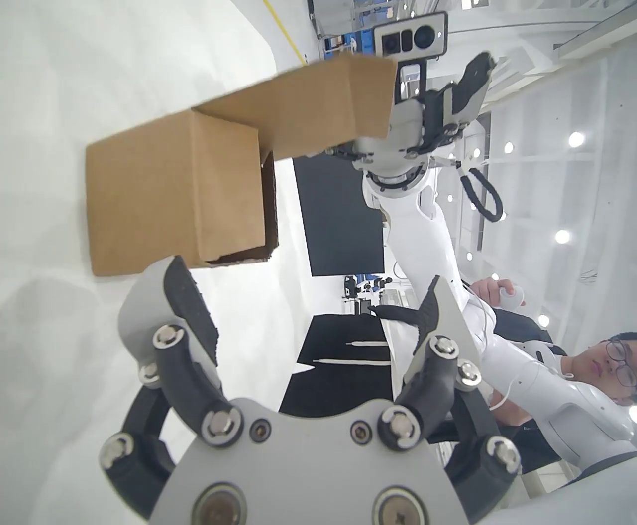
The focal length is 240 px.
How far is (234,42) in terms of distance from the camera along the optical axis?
12.18 inches

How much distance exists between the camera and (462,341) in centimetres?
8.3

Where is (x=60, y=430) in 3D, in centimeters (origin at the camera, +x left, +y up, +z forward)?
(12.9, -8.5, 10.9)

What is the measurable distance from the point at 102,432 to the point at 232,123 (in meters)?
0.197

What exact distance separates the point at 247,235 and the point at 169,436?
166mm

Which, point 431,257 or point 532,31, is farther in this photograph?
point 532,31

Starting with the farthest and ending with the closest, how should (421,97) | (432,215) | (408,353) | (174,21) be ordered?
(408,353) > (432,215) > (174,21) > (421,97)

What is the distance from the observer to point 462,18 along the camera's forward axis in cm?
481.2

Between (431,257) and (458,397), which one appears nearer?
(458,397)

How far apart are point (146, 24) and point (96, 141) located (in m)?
0.133

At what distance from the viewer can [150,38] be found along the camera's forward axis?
178mm

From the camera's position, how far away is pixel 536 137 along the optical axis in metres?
5.054

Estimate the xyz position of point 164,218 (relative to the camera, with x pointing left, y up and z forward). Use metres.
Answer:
(0.077, 0.025, 0.123)

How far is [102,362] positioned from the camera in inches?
5.32

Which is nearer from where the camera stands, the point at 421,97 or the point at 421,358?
the point at 421,358

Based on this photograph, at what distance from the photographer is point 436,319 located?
0.301 ft

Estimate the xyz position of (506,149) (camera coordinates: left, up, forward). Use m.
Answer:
(-4.883, 2.899, 5.639)

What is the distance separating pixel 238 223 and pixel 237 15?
1.269ft

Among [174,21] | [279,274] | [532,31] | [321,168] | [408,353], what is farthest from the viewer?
[532,31]

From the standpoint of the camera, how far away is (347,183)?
1049 millimetres

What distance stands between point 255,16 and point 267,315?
2818mm

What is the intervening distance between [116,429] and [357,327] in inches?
28.33

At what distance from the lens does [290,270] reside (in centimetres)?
48.1
